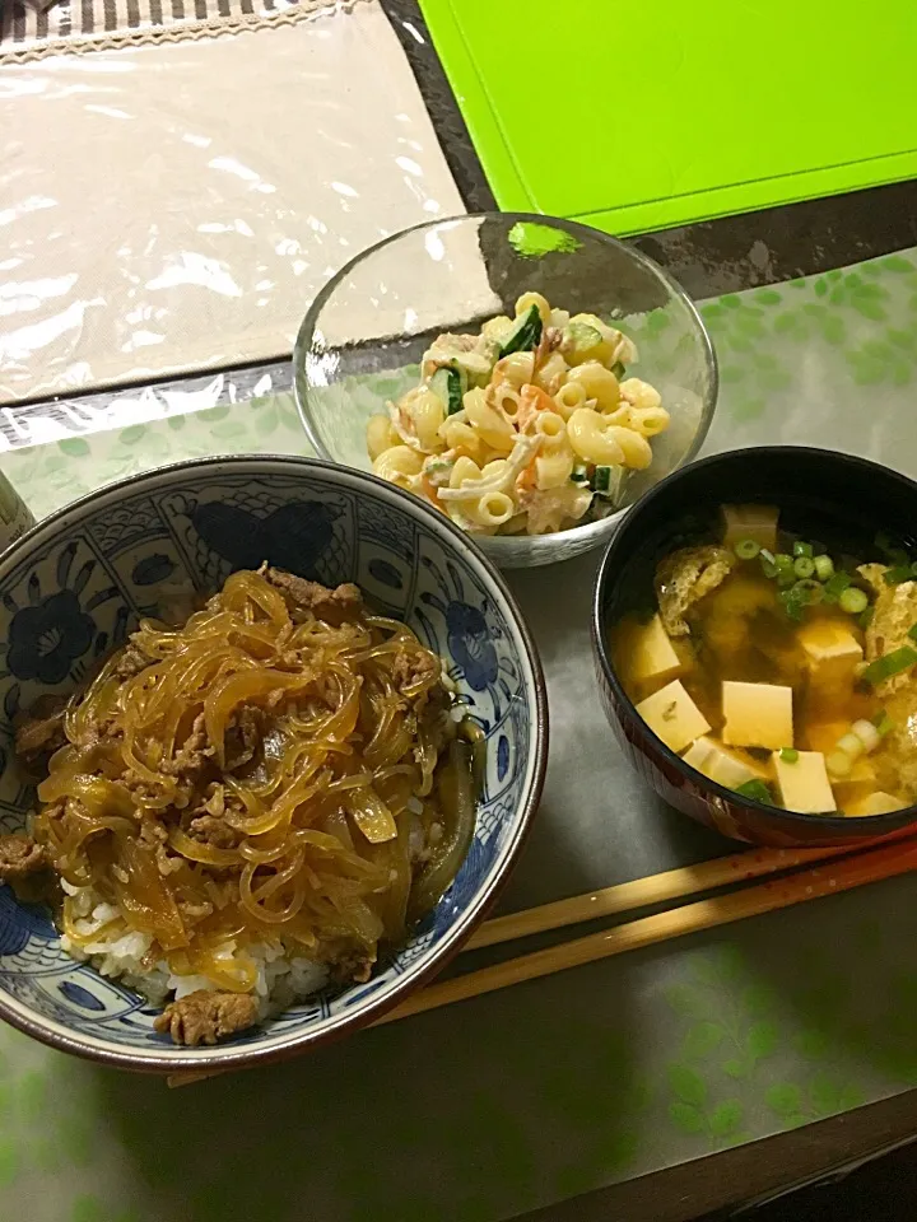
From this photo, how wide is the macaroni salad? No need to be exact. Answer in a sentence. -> I'd put it at 9cm.
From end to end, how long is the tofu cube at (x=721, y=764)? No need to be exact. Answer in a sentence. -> It's about 2cm long.
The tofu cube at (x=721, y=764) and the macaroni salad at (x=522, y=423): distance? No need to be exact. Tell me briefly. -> Just about 13cm.
